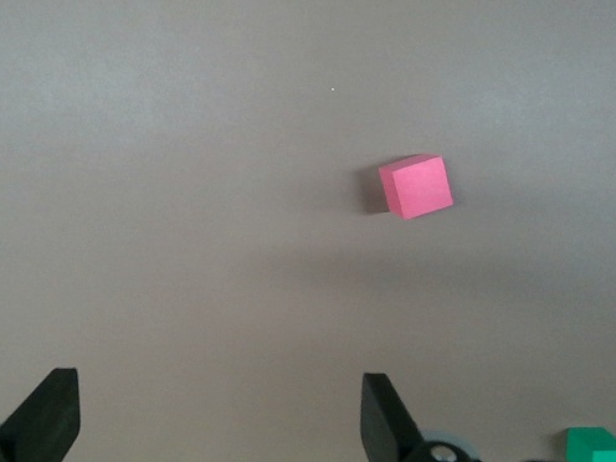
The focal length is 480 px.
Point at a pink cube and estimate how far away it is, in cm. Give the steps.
Location: (416, 180)
Edges: (385, 194), (446, 177)
Apparent size = sqrt((446 - 385)^2 + (194 - 177)^2) = 63 px
Physical size: about 7.1 cm
Distance from the camera = focal length * physical size / apparent size = 480 * 7.1 / 63 = 54.1 cm
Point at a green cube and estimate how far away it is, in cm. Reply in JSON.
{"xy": [599, 455], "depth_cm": 62.6}
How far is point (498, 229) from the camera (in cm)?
62.1
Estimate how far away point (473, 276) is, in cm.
63.2
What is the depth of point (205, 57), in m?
0.59
